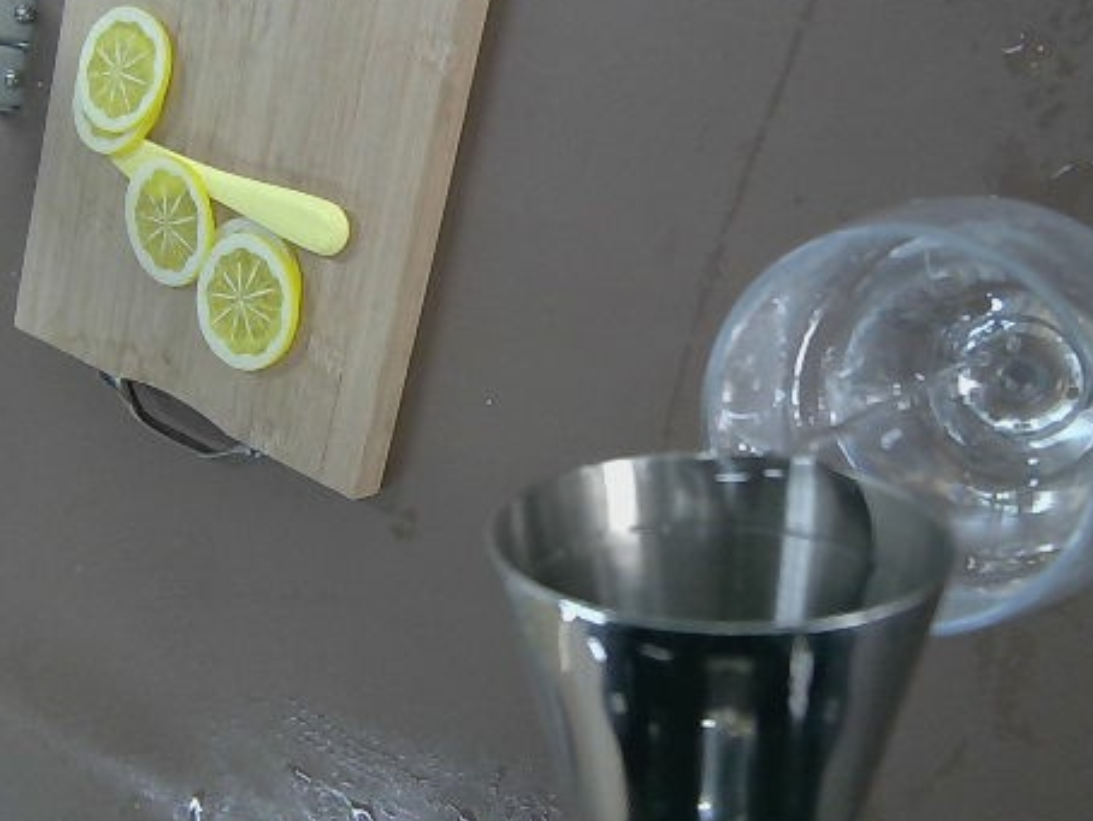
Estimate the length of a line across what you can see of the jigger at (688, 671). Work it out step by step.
Actual size ≈ 5.2 cm
Endpoints: (533, 671), (911, 671)
Size in pixels = 911 - 533 = 378 px
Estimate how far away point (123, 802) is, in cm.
57.1
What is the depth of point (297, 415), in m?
0.47
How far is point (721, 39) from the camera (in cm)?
39.0
